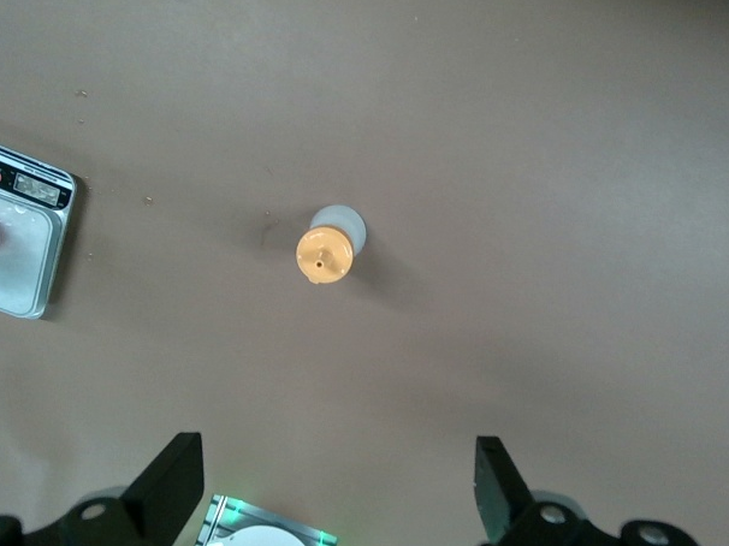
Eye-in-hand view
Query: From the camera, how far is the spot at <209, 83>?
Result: about 56.1 cm
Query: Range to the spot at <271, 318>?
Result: about 61.7 cm
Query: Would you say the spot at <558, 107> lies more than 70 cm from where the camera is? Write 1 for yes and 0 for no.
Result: 0
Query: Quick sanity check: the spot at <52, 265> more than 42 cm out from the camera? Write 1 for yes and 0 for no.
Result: 1
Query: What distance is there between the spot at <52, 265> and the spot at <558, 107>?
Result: about 65.3 cm
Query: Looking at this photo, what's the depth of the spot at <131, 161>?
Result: about 58.6 cm
